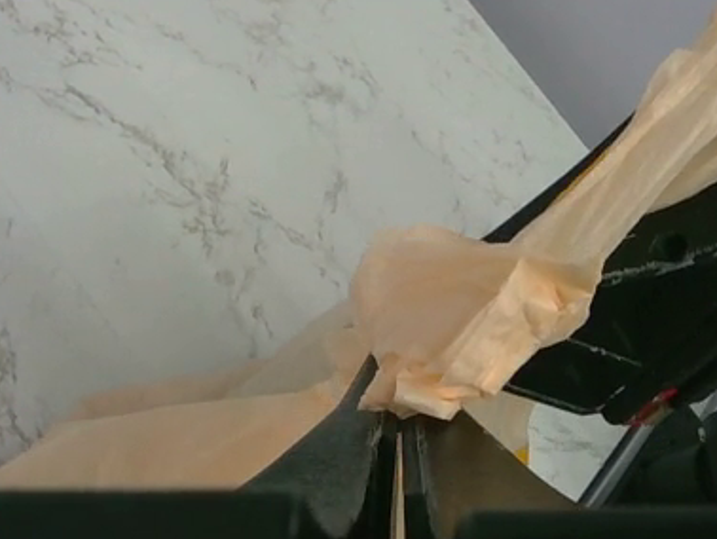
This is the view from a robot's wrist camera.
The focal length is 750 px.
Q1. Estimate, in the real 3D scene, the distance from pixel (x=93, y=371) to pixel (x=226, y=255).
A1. 11.7 cm.

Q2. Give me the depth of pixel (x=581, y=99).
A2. 79.1 cm.

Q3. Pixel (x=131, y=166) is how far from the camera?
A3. 49.9 cm.

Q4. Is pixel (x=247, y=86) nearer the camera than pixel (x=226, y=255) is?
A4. No.

